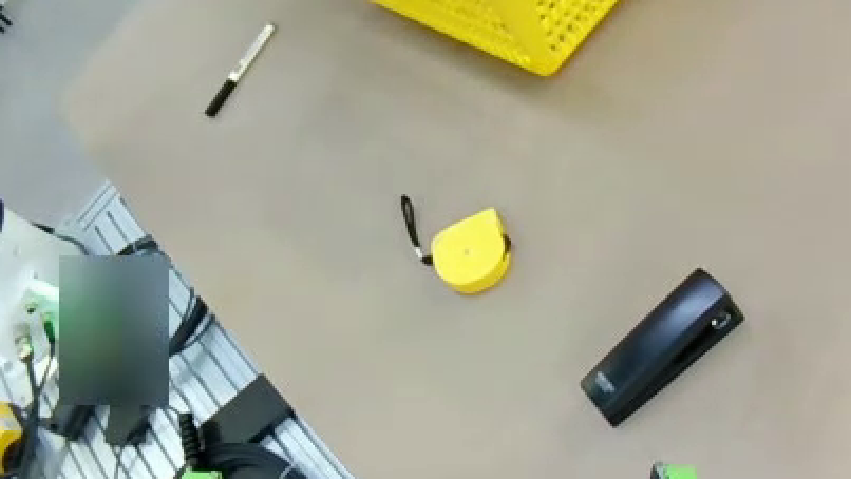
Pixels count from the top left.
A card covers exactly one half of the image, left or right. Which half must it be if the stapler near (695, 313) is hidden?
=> right
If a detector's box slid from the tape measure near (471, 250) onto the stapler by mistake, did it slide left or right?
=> right
